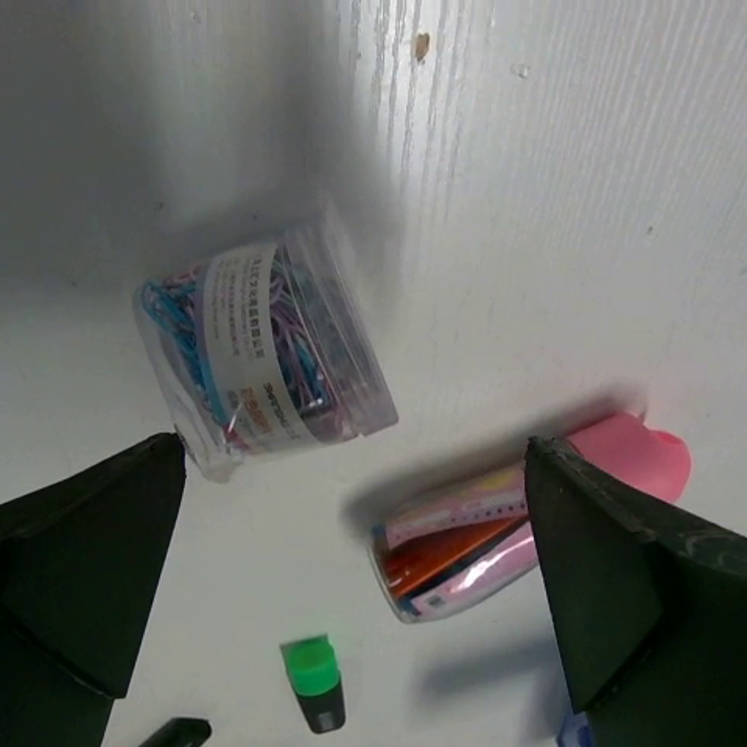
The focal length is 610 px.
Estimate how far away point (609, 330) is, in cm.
23.1
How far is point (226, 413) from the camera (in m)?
0.145
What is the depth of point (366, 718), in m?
0.417
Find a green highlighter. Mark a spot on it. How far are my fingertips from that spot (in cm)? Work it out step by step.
Where the fingertips would meet: pixel (350, 448), depth ≈ 14.9 cm
Green highlighter: pixel (310, 660), depth ≈ 32.2 cm
Ahead = object depth − fingertip depth = 32.2 − 14.9 = 17.3 cm
Right of the fingertips ≈ -2.8 cm
Down from the fingertips ≈ 13.2 cm
Straight-line distance = √(ahead² + right² + down²) = √(17.3² + (-2.8)² + 13.2²) = 21.9 cm
